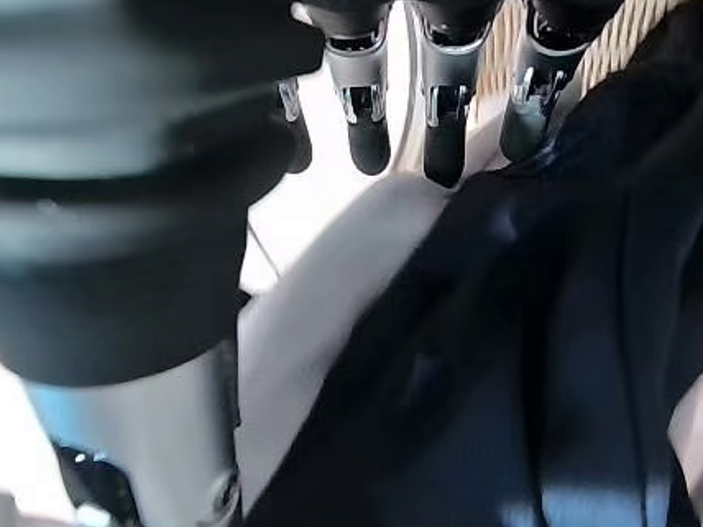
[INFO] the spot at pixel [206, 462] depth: 7.6 cm
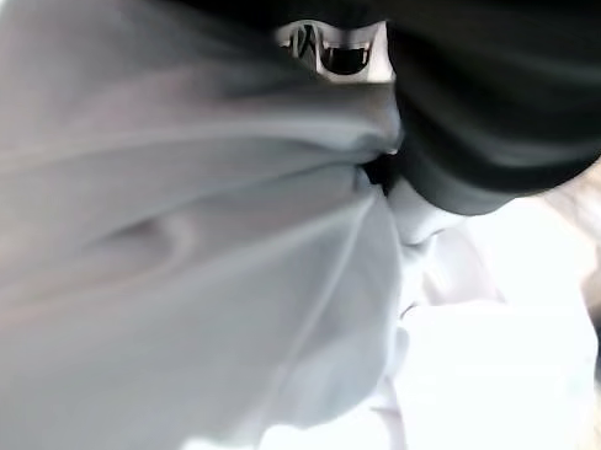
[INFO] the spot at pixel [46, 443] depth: 7.2 cm
